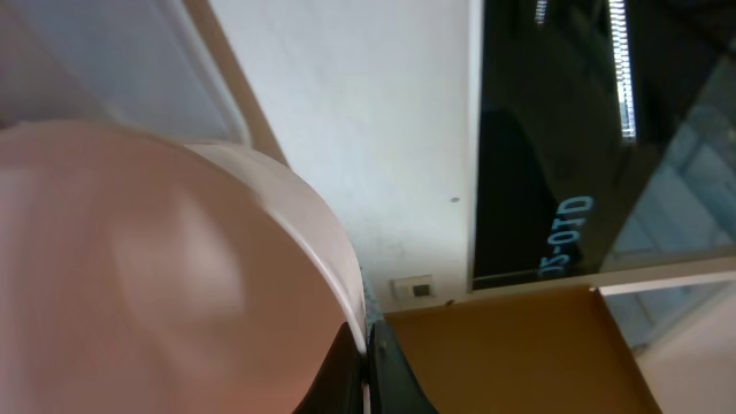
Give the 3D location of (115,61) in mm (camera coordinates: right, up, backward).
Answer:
(-185, 107, -269)

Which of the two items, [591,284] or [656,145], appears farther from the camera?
[591,284]

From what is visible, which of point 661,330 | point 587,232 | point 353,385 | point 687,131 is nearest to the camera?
point 353,385

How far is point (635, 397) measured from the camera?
103.7 cm

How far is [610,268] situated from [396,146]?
3.138ft

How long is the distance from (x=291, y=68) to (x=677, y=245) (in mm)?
1291

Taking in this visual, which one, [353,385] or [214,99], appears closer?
[353,385]

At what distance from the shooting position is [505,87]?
67.7 centimetres

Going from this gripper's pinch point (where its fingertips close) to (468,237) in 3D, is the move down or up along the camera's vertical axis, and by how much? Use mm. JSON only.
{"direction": "down", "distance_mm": 46}

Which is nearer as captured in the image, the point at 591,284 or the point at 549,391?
the point at 549,391

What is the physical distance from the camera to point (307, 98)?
0.64m

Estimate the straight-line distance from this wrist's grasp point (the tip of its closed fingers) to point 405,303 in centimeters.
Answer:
124.4

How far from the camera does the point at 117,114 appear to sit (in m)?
0.30

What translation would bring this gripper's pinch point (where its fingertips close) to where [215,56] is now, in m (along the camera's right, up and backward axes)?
(-0.209, 0.241, -0.414)

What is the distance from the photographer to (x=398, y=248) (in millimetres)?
1026

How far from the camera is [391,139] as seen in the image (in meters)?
0.73

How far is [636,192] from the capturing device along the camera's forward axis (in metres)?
0.95

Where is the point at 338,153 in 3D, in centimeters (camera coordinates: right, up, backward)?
(-6.0, 10.8, -74.4)

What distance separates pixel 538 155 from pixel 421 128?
0.970 ft

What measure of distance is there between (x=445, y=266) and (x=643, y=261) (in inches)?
27.16

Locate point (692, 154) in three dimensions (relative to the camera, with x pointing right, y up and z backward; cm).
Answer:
(75.7, 12.5, -86.3)

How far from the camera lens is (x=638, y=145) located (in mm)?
825

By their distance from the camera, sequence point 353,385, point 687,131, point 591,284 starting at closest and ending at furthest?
point 353,385 → point 687,131 → point 591,284

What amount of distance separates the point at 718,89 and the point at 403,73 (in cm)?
63.0

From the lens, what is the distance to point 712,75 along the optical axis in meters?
0.69

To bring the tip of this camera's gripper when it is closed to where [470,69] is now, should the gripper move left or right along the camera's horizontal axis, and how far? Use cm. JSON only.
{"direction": "right", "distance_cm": 17.2}

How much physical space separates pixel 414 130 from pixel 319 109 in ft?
0.61
